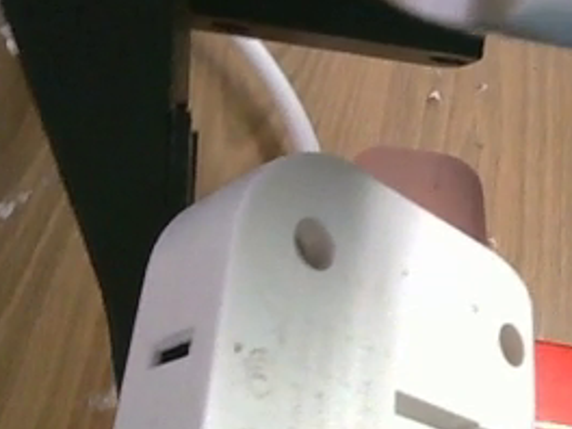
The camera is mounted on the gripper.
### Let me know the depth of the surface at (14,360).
20.7 cm

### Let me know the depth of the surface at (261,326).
8.5 cm

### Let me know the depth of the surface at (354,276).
9.4 cm

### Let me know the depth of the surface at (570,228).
26.4 cm

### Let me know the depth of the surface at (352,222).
9.7 cm

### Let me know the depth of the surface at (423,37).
14.6 cm

